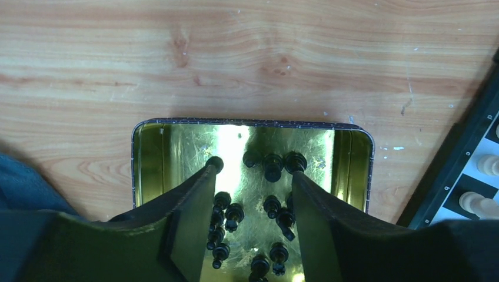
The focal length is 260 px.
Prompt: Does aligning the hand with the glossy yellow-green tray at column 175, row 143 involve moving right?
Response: no

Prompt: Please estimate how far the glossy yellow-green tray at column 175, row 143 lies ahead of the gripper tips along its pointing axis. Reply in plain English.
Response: Only counting the approach direction, the glossy yellow-green tray at column 175, row 143 is forward of the fingertip plane by 6.6 cm.

